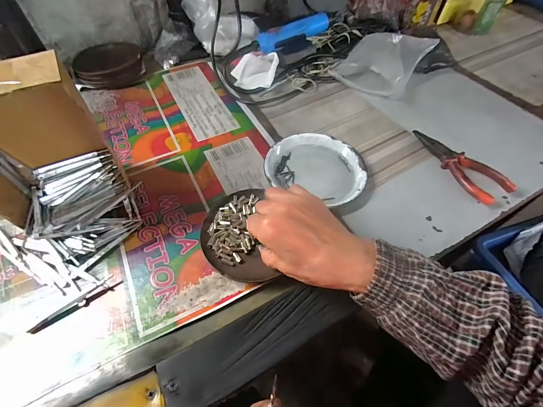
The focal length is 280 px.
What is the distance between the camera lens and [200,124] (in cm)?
44.5

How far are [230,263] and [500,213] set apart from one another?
0.34m

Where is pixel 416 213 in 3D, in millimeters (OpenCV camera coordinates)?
(183, 12, 352)

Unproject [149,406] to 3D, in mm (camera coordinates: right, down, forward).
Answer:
(-101, 168, 231)

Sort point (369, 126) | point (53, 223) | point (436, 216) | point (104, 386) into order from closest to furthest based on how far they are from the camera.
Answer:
point (104, 386) → point (53, 223) → point (436, 216) → point (369, 126)

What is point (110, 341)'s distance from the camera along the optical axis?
257 millimetres

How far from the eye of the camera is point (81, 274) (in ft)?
0.96

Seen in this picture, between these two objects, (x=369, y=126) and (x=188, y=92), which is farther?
(x=188, y=92)

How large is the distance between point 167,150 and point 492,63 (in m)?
0.70

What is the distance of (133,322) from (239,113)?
33.7 centimetres

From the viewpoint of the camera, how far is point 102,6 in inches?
19.60

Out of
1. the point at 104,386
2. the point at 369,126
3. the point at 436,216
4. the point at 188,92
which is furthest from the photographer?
the point at 188,92

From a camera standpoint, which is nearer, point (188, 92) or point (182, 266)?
point (182, 266)

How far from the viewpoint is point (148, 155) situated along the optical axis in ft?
1.33

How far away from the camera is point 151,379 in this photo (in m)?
0.24

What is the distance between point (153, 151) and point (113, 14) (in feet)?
1.01

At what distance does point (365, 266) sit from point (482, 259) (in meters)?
0.31

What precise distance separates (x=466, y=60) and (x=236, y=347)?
29.87 inches

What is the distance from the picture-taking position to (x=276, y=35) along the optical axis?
1.636 feet

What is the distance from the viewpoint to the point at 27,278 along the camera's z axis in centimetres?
29.6

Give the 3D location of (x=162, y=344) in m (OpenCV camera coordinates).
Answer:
(-0.101, 0.130, 0.258)

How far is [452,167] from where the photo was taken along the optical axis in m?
0.38
